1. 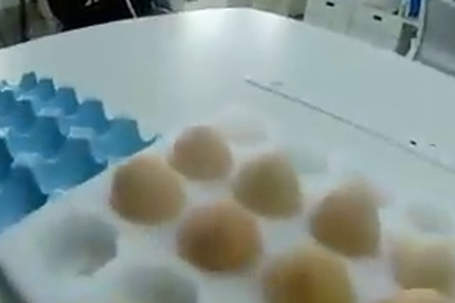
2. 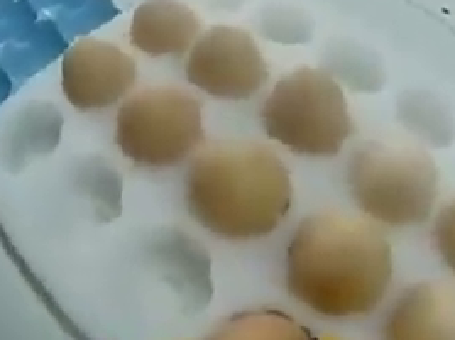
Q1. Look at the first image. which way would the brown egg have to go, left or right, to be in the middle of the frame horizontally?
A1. Right

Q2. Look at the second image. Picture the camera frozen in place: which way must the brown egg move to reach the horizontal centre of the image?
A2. Left

